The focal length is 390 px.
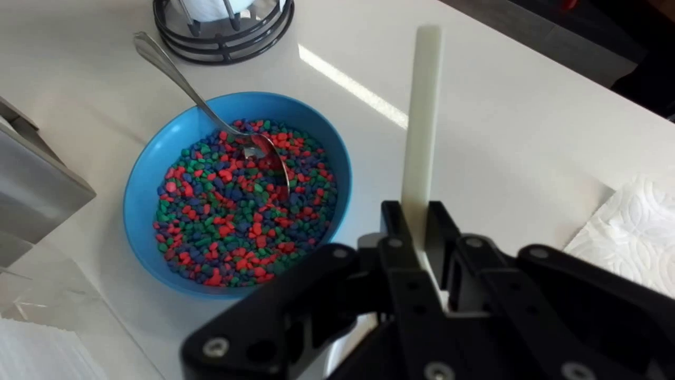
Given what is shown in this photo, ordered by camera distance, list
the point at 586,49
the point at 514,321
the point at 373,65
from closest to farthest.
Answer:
the point at 514,321
the point at 373,65
the point at 586,49

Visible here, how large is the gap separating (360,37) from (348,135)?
13.4cm

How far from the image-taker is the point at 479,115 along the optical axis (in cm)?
38.9

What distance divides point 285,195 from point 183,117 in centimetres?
11.0

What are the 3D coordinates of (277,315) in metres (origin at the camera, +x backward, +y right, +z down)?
(-0.093, -0.015, 0.030)

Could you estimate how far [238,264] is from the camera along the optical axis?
0.291 meters

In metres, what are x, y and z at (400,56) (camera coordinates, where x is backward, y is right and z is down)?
(-0.429, 0.067, -0.149)

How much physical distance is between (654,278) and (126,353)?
42.7cm

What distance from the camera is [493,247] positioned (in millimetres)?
126

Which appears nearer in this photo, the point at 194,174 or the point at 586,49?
the point at 194,174

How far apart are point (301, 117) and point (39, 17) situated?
1.347 ft

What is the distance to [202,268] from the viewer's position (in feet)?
0.942

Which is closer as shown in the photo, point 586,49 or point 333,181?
point 333,181

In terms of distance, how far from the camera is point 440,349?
74 millimetres

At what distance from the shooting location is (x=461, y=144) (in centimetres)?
37.6

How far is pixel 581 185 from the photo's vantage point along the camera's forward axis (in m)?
0.350

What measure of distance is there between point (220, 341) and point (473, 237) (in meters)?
0.086

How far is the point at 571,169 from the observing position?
35.8 cm

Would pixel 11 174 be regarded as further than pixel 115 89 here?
No

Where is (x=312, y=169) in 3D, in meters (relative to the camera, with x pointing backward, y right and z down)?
(-0.328, -0.024, -0.019)

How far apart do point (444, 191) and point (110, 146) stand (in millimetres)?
339

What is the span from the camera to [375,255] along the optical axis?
0.129 meters

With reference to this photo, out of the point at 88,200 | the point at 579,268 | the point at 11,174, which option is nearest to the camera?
the point at 579,268
